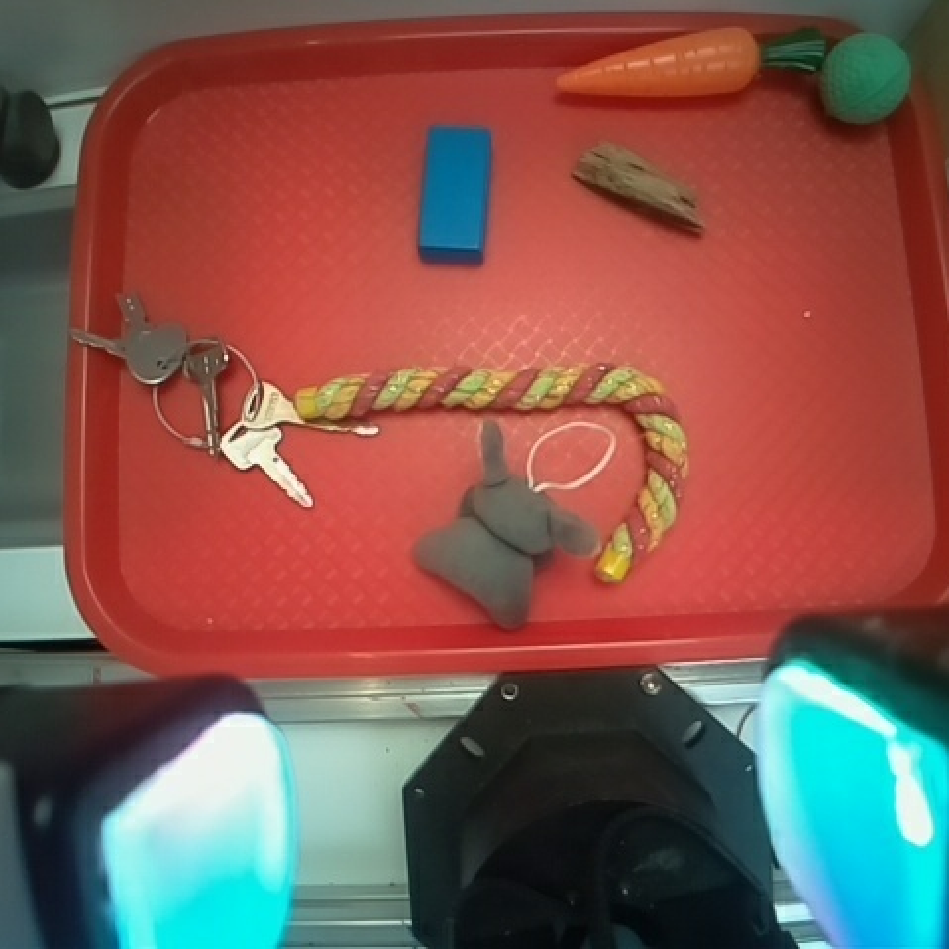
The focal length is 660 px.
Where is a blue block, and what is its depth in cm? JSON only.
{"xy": [454, 193], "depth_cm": 28.9}
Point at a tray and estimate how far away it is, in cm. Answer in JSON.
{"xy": [147, 573], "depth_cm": 28.2}
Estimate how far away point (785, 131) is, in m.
0.305
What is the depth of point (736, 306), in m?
0.297
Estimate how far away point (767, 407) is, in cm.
29.4
